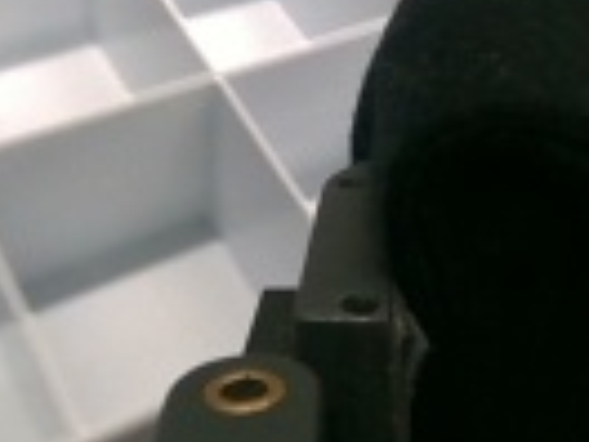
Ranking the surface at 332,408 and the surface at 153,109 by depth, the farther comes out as the surface at 153,109.
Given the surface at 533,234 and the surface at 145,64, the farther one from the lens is the surface at 145,64.
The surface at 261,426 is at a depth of 68mm.
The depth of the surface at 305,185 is 279mm.
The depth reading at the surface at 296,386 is 73mm.
